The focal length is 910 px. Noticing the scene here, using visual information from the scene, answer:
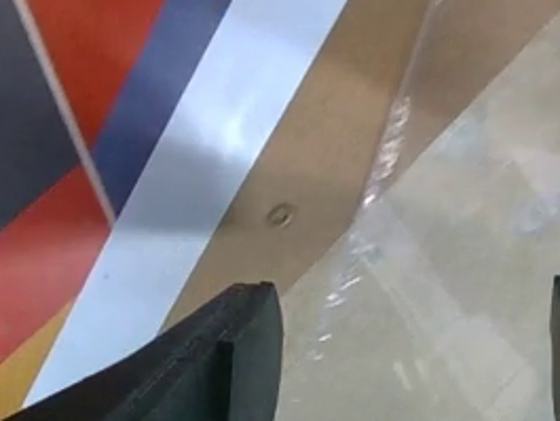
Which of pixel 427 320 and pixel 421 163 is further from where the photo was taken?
pixel 427 320

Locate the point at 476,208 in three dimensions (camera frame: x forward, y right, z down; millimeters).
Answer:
(186, 41, 0)

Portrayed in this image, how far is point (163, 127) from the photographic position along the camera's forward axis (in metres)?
0.15

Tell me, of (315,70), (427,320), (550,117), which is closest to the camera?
(315,70)

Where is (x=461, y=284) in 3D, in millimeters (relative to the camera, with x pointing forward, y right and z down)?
(197, 40, 16)

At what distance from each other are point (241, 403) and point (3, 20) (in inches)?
2.49

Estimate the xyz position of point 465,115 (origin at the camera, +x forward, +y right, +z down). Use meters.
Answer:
(0.171, 0.036, -0.018)

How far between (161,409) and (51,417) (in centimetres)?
1.0

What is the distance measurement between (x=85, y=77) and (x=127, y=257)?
3.6cm

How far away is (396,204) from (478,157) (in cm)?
1.9

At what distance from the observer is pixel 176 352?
0.368ft

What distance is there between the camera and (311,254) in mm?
179

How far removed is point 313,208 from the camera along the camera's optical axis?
0.17m

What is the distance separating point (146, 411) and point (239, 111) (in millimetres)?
71

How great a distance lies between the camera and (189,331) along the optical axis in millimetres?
121

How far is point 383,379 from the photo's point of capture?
208 millimetres

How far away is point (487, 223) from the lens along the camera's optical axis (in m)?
0.19

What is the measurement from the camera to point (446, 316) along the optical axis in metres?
0.20

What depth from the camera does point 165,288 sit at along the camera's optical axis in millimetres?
173

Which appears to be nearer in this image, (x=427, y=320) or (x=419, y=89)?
(x=419, y=89)

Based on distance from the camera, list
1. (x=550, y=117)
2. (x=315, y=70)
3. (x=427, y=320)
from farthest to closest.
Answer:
(x=427, y=320) > (x=550, y=117) > (x=315, y=70)
